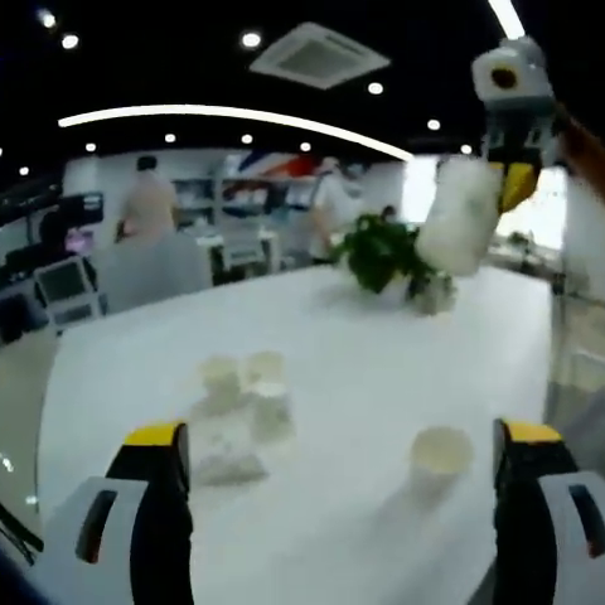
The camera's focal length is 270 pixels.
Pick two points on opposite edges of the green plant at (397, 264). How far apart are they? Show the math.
True span: about 29.0 cm
Edges: (353, 231), (424, 284)
Apparent span = sqrt((424 - 353)^2 + (284 - 231)^2) = 89 px
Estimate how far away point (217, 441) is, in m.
0.281
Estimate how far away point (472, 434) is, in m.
0.363
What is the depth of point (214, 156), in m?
4.316
